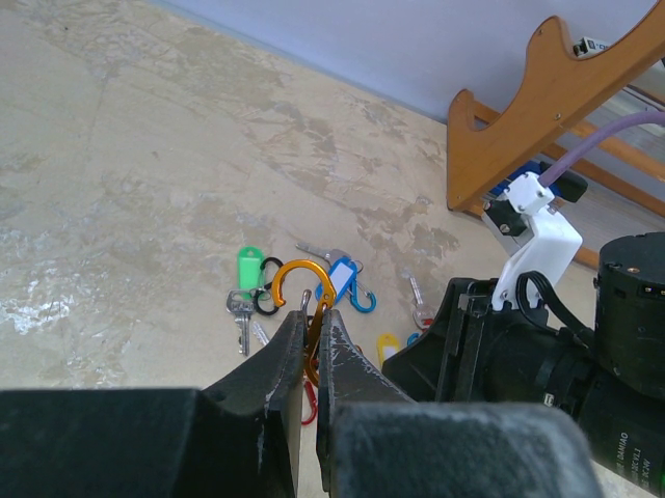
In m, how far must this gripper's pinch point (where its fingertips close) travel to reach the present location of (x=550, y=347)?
0.145

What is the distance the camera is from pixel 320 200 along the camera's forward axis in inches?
15.67

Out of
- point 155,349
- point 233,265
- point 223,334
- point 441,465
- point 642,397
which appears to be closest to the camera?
point 441,465

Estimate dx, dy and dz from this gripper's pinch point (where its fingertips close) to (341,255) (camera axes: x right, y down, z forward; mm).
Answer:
(11, -22, 229)

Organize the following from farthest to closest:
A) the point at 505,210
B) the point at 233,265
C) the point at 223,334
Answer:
1. the point at 233,265
2. the point at 223,334
3. the point at 505,210

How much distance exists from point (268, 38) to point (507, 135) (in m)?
0.301

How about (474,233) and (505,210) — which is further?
(474,233)

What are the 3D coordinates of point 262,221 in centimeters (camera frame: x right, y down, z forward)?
(-6.7, -2.8, 36.1)

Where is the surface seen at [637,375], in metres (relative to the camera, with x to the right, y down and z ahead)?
(0.125, 0.051, 0.167)

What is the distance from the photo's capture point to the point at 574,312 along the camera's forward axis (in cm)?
48.3

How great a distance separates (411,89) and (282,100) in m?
0.196

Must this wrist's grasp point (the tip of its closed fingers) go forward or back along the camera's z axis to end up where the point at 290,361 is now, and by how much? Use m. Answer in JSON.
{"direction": "back", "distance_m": 0.055}

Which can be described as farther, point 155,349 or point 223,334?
point 223,334

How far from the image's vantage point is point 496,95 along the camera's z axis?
0.538 m

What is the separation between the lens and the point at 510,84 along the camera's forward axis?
52.2 cm

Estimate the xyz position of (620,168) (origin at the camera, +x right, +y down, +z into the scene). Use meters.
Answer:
(0.426, -0.127, 0.602)

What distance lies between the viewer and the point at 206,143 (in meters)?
0.372

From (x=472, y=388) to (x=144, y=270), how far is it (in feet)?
0.798

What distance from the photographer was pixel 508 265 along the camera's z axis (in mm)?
242

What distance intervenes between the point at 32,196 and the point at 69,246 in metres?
0.047

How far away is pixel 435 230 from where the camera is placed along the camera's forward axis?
446mm

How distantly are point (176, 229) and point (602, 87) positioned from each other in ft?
1.157

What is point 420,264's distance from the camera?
1.364 ft

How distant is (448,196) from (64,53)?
405mm

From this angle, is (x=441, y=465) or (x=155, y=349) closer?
(x=441, y=465)

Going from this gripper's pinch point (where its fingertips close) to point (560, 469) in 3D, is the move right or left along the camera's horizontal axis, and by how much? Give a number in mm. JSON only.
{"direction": "right", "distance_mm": 24}

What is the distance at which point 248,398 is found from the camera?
0.229ft
